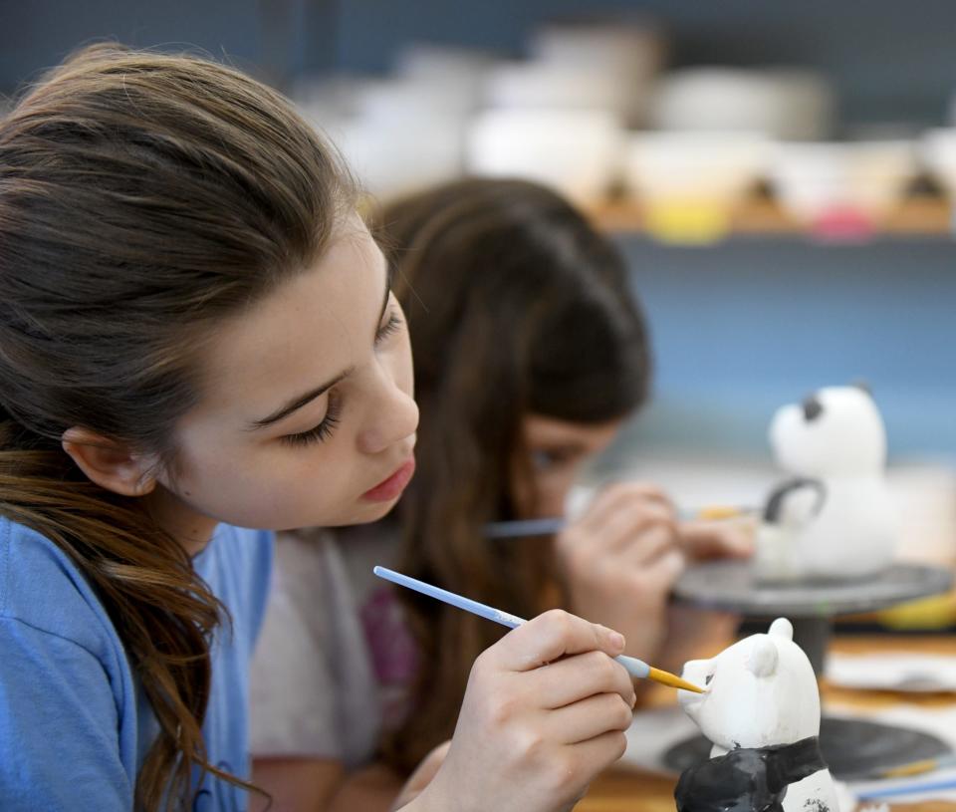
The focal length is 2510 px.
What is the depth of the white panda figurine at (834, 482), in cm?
148.8
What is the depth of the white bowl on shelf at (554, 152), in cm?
241.3
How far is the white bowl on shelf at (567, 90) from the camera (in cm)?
249.2
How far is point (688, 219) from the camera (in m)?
2.440
